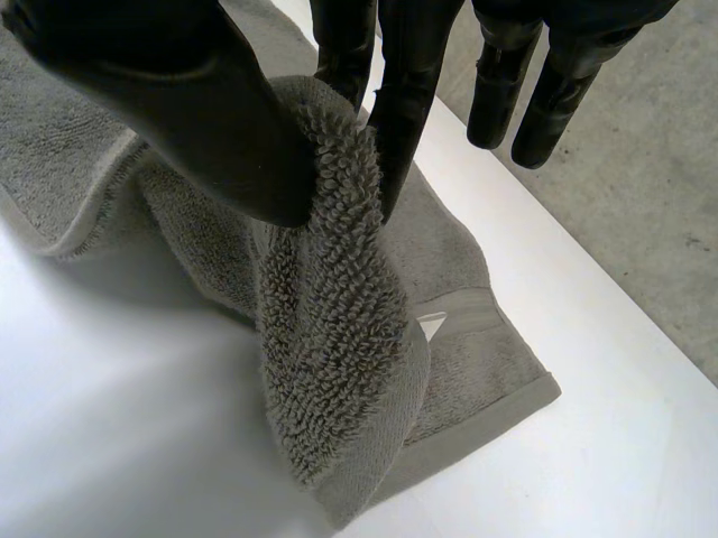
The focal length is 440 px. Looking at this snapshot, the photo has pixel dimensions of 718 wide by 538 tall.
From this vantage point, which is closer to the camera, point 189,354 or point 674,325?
point 189,354

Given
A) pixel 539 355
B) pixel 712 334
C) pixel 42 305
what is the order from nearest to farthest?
pixel 42 305
pixel 539 355
pixel 712 334

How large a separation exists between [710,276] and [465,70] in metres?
0.461

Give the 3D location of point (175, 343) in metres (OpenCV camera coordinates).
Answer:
(-0.087, 0.038, 0.214)

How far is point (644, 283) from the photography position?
0.619 metres

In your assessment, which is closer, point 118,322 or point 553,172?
point 118,322

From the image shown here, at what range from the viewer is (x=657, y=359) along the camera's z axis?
532 millimetres

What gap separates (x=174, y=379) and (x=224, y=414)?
0.028 m

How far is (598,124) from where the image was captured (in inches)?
24.15

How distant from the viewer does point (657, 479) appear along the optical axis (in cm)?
36.1

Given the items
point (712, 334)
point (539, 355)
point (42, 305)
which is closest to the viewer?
point (42, 305)

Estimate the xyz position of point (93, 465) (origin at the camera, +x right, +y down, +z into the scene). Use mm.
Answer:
(-101, 77, 169)

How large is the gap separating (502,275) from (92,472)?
38.0cm

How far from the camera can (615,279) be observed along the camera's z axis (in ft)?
2.102

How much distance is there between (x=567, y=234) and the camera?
655 mm

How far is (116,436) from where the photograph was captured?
0.178m

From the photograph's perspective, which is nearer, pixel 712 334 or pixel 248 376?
pixel 248 376

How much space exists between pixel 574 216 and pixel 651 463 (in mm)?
385

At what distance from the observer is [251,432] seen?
0.666 ft

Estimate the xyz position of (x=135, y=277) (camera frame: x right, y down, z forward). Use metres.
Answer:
(-0.113, 0.006, 0.226)

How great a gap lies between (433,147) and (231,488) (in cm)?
50.4

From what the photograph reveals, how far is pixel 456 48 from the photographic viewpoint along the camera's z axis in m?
0.716

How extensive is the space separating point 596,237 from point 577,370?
0.322m
